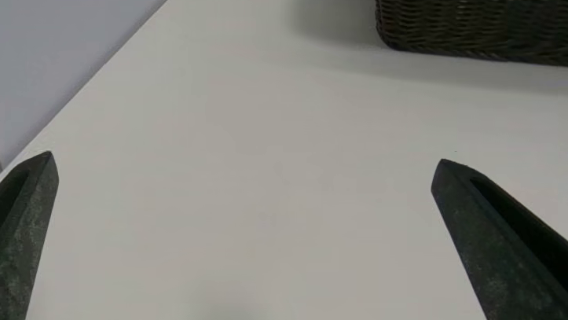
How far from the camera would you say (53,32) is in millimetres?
353

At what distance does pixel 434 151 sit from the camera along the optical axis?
0.357 meters

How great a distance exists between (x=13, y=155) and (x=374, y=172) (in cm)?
24.2

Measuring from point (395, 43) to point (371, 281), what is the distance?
0.883ft

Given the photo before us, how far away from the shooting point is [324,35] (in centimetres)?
49.5

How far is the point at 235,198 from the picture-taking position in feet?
1.005

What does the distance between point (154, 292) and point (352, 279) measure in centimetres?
10.1

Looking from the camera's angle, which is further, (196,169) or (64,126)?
(64,126)

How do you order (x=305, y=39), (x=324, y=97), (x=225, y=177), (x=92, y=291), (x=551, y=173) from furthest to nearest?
(x=305, y=39) → (x=324, y=97) → (x=551, y=173) → (x=225, y=177) → (x=92, y=291)

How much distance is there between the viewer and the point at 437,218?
1.001ft

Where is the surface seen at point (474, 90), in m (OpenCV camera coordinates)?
(0.146, -0.053, 0.424)

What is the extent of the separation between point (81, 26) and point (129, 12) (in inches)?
3.67

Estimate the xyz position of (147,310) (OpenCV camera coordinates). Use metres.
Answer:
(-0.067, 0.074, 0.238)

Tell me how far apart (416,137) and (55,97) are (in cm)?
26.6

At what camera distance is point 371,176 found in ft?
1.087

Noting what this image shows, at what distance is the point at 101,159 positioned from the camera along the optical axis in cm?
32.8

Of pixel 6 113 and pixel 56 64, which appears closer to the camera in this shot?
pixel 6 113

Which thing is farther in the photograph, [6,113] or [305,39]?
[305,39]

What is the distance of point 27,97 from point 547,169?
0.346 m

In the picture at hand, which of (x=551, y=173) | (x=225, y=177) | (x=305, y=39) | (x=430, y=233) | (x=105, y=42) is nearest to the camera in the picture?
(x=430, y=233)

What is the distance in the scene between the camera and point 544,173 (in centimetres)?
34.5

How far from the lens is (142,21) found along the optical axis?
0.511 m

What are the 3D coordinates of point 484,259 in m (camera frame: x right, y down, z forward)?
(0.039, 0.020, 0.106)
